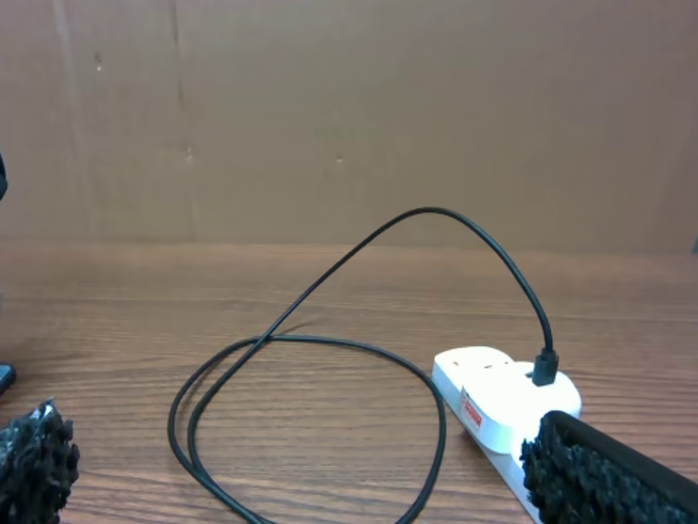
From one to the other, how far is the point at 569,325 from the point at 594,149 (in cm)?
24.1

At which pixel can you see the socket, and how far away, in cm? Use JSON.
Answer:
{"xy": [496, 401], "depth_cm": 30.1}

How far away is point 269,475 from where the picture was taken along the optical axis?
11.78 inches

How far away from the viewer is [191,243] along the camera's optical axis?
61.8 centimetres

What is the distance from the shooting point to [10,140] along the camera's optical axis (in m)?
0.564

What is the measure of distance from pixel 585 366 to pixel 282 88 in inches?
16.80

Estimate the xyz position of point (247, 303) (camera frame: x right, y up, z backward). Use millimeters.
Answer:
(-106, -43, -487)

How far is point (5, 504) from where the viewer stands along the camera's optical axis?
70mm

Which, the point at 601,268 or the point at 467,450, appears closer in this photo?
the point at 467,450

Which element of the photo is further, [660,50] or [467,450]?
[660,50]

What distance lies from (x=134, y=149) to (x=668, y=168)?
0.659 meters

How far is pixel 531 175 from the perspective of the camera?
60.2cm

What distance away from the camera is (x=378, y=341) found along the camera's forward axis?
437mm

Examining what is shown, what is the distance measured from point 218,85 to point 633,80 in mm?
476

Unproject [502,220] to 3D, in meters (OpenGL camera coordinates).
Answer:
(0.196, 0.054, -0.626)

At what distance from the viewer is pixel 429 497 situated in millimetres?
293

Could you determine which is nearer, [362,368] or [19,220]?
[362,368]

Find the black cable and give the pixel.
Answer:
(311, 341)

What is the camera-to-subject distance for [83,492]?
0.276 m
